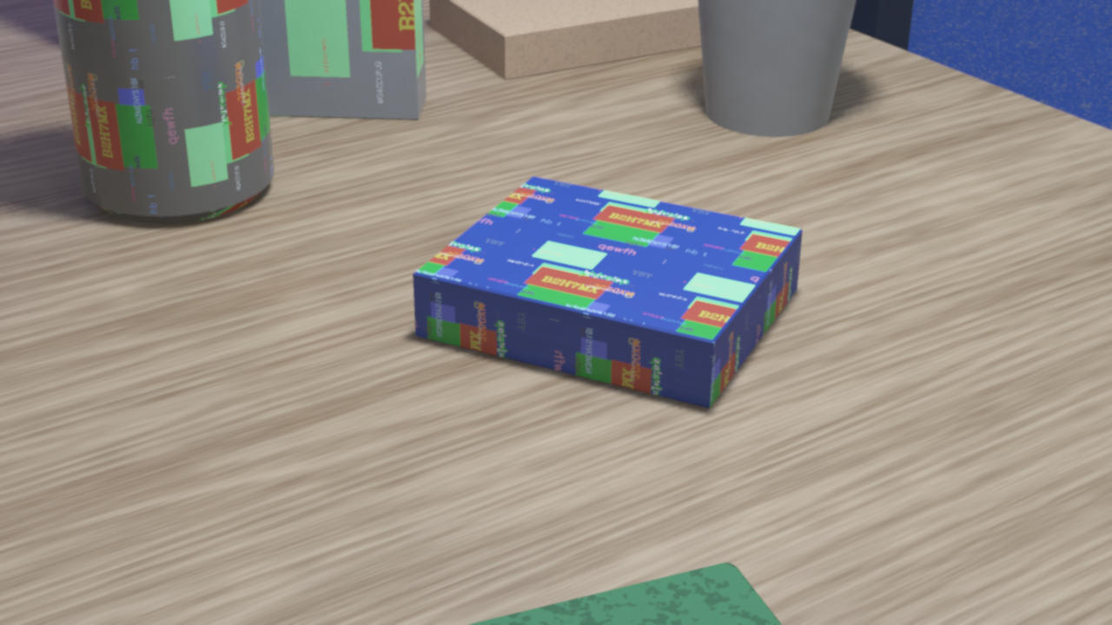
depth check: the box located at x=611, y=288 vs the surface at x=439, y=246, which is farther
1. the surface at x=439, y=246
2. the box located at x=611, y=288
1
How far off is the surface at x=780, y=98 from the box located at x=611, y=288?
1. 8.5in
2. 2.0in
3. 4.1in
1
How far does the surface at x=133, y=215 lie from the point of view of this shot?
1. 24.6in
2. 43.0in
1
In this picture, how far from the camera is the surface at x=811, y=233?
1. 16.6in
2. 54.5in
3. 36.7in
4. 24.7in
4
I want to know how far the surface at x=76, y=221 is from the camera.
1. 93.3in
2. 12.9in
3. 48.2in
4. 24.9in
4
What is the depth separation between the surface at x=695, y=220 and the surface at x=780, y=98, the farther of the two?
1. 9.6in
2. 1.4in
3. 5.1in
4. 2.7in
3
